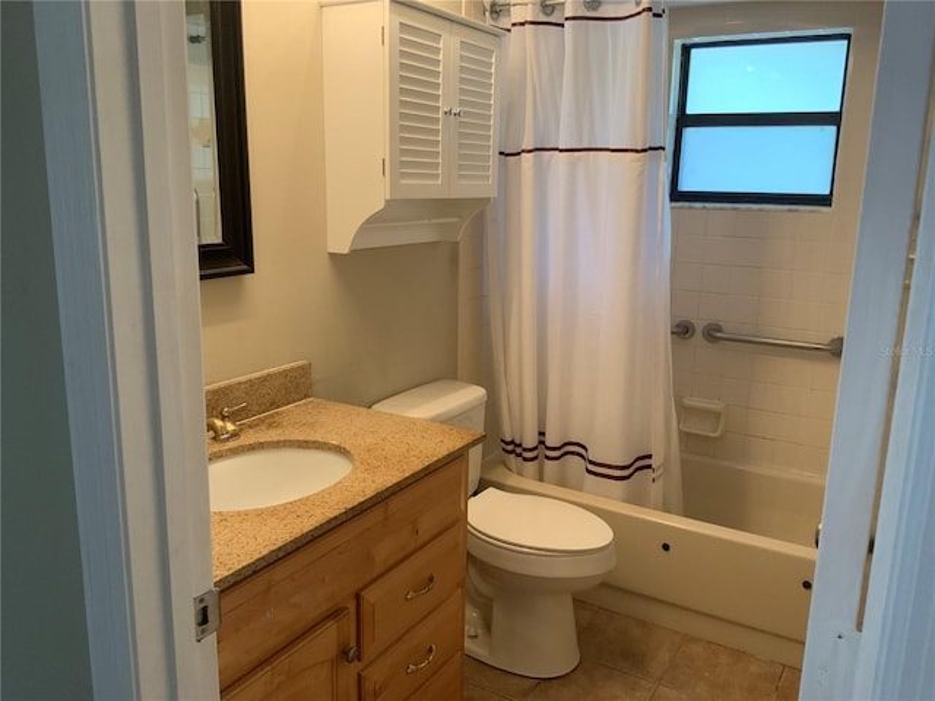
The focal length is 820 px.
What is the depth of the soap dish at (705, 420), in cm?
331.2
